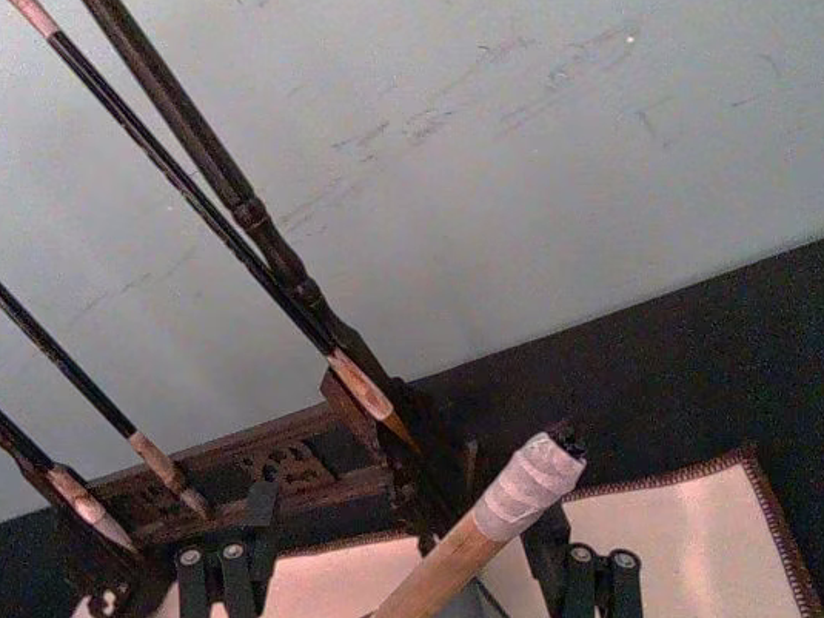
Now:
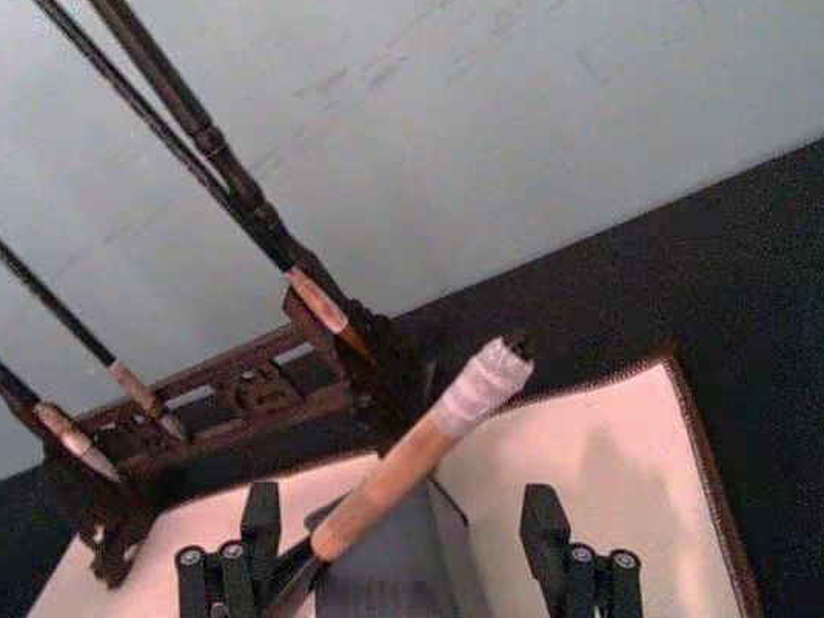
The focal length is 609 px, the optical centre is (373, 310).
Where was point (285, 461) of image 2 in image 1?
[313, 538]
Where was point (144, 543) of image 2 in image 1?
[155, 616]
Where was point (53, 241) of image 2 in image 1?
[73, 285]
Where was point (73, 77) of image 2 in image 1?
[101, 122]
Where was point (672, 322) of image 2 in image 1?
[746, 413]
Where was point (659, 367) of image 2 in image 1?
[738, 469]
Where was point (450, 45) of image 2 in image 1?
[500, 101]
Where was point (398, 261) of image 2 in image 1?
[434, 319]
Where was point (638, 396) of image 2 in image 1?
[712, 498]
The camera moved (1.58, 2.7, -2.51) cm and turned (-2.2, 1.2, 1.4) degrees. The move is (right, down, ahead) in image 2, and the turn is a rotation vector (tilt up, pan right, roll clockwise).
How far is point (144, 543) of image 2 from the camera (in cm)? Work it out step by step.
Same point in image 1: (155, 616)
Lens distortion: small
Without the rotation = (155, 616) rotated by (2.2, -1.2, -1.4) degrees = (152, 595)
Shift in y = 595 − 543 = 52 px
Pixels from centre = 595 − 310 = 285 px
Depth = (focal length × move down − pixels from centre × move ahead) / shift = (609 × 2.7 − 285 × (-2.51)) / 52 = (1644.3 − (-715.35)) / 52 = 2359.65 / 52 = 45.4 cm
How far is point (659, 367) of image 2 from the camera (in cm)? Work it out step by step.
Same point in image 1: (738, 469)
Lens distortion: small
Without the rotation = (738, 469) rotated by (2.2, -1.2, -1.4) degrees = (721, 434)
Shift in y = 434 − 367 = 67 px
Pixels from centre = 434 − 310 = 124 px
Depth = (focal length × move down − pixels from centre × move ahead) / shift = (609 × 2.7 − 124 × (-2.51)) / 67 = (1644.3 − (-311.24)) / 67 = 1955.54 / 67 = 29.2 cm
